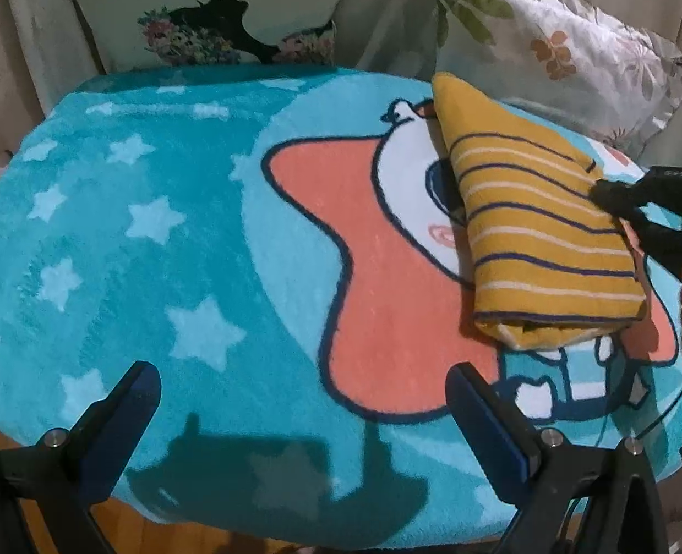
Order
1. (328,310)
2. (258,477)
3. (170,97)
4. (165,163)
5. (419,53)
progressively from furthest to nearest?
(419,53)
(170,97)
(165,163)
(328,310)
(258,477)

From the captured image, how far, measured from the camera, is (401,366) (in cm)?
22.7

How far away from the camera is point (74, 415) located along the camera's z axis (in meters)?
0.175

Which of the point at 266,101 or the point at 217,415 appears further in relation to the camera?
the point at 266,101

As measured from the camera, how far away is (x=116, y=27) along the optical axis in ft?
0.900

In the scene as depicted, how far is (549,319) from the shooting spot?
0.223 meters

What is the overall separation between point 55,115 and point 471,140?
544 mm

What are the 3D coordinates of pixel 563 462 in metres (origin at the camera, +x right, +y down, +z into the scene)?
(0.054, 0.044, 0.058)

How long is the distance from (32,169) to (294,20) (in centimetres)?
37.5

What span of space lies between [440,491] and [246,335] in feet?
0.566

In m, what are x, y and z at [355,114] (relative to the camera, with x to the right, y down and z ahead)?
(0.020, -0.184, 0.355)

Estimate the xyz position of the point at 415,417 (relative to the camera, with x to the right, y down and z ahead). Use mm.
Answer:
(51, 94, 210)

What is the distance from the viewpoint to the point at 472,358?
0.235 metres

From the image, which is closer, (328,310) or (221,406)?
(221,406)

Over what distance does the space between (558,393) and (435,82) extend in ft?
1.150

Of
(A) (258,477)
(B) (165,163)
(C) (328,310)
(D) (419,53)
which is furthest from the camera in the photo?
(D) (419,53)

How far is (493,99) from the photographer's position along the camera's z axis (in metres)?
0.421

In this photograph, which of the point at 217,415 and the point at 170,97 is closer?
the point at 217,415

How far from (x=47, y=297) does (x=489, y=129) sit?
1.431 ft

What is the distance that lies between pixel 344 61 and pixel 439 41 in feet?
0.511

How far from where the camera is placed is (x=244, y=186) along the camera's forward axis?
0.947 ft

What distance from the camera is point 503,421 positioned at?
0.248 feet

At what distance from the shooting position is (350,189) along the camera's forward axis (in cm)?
29.9
